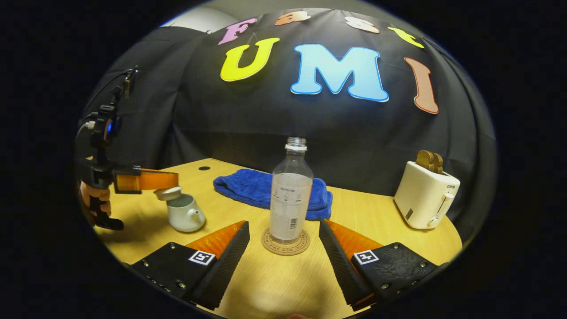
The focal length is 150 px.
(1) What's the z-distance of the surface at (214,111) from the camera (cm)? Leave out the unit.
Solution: 60.2
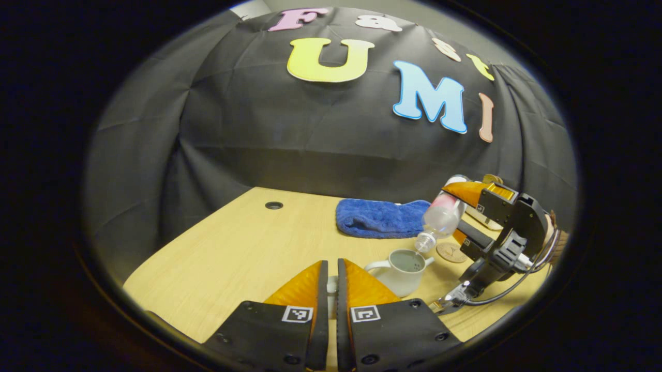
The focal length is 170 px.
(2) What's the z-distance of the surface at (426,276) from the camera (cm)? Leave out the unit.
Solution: 24.2
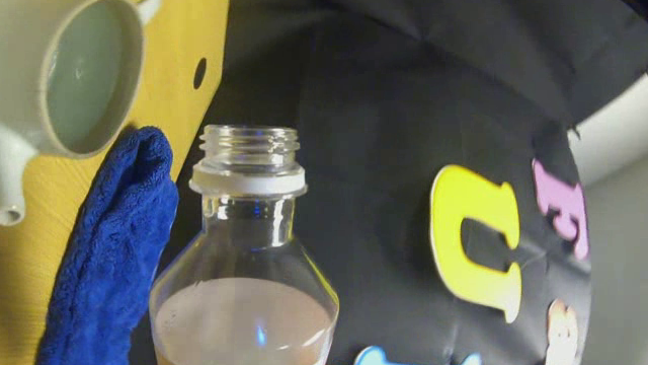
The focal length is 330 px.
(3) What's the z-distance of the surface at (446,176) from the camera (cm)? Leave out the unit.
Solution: 62.3
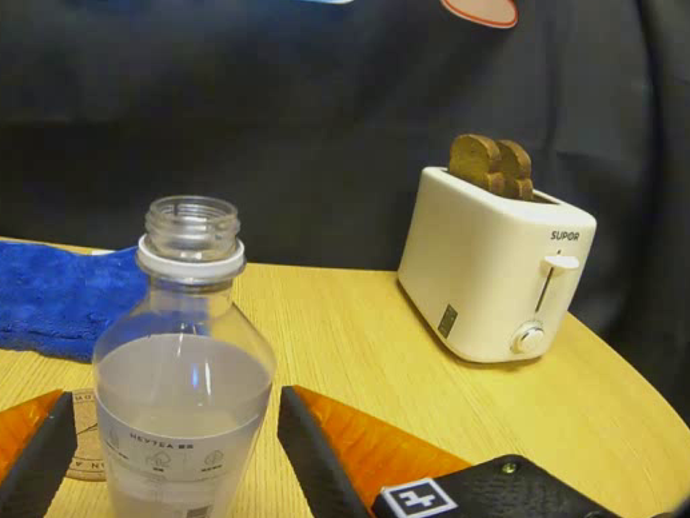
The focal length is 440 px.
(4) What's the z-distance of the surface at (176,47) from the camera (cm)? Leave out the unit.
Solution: 38.1
